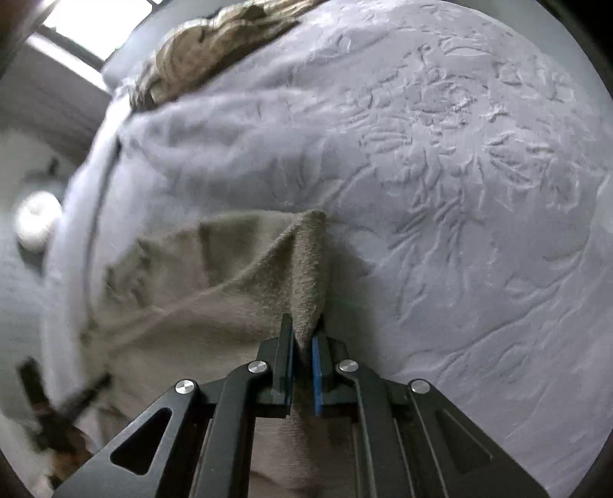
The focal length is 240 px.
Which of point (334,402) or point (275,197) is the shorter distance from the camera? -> Pretty sure it's point (334,402).
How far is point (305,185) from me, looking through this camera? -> It's about 5.8 inches away.
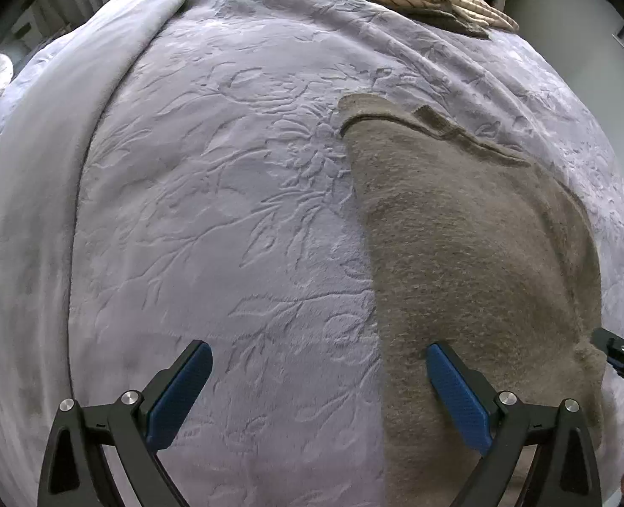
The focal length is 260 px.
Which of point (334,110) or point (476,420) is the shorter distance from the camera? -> Pretty sure it's point (476,420).
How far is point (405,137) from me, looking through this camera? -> It's about 5.5 inches away.
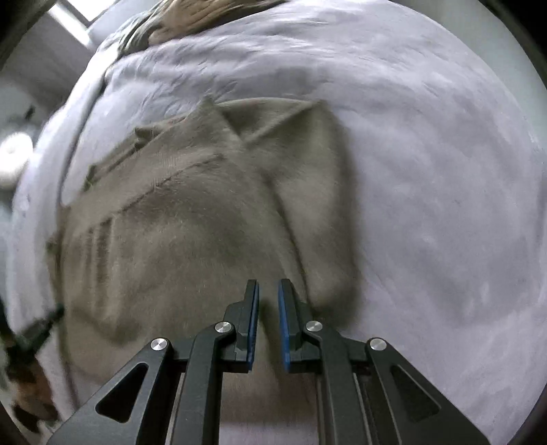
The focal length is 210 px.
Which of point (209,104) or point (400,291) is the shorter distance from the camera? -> Pretty sure it's point (400,291).
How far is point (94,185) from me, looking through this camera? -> It's about 8.0 inches away.
